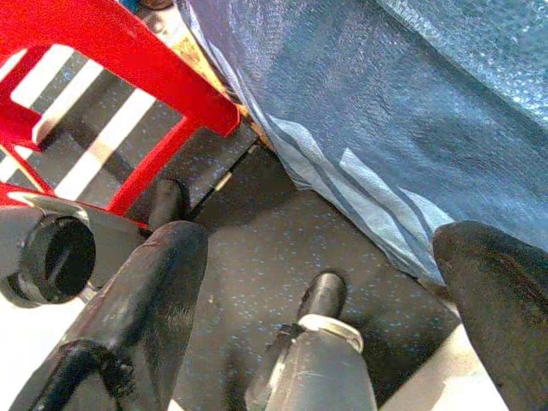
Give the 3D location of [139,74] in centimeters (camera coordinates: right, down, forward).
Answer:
(-15.7, -14.8, 40.4)

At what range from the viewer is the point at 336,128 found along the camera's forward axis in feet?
0.770

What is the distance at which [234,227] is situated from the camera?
65.5 centimetres

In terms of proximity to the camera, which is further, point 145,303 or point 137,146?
point 137,146

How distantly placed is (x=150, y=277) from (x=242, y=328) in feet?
2.040

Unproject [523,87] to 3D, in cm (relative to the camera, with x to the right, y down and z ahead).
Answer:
(8.3, -3.8, 11.4)

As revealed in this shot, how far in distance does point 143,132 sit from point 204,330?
1.323 ft

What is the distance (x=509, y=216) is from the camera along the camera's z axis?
0.177 metres

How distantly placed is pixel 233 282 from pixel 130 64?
41.4cm

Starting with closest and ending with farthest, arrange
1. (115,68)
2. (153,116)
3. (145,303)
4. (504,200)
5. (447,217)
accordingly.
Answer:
(145,303) < (504,200) < (447,217) < (115,68) < (153,116)

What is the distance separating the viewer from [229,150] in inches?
26.00

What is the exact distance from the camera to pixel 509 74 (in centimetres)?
11.5

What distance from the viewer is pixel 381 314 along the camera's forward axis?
1.984ft

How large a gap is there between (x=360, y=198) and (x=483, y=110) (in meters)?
0.190

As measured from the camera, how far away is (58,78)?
0.714m

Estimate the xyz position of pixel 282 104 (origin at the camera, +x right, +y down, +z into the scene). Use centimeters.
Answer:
(0.7, -7.4, 26.8)

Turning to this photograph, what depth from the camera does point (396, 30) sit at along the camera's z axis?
13.6cm

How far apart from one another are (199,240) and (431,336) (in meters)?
0.620

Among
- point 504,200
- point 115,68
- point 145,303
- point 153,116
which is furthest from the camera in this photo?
point 153,116

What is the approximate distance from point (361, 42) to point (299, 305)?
53.4 centimetres

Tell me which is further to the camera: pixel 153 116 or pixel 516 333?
pixel 153 116

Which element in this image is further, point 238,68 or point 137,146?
point 137,146

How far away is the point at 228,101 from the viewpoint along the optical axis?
595mm
